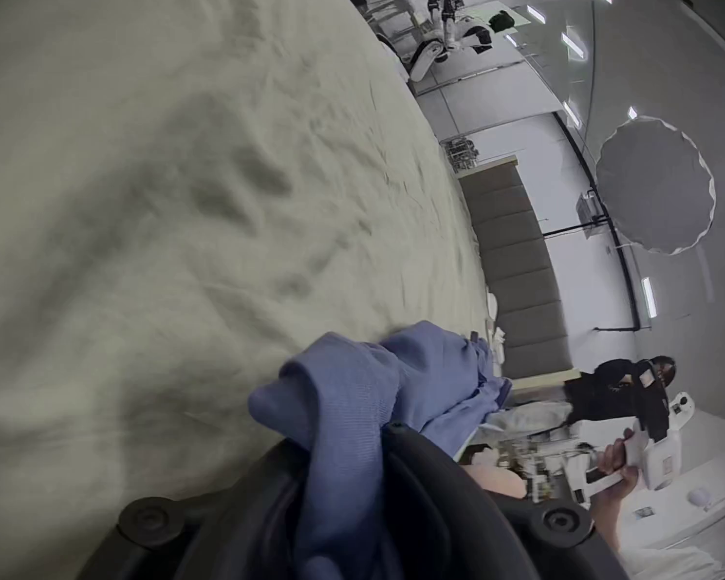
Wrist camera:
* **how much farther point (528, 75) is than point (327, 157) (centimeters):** 206.4
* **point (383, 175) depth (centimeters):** 27.3
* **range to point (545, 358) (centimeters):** 104.5
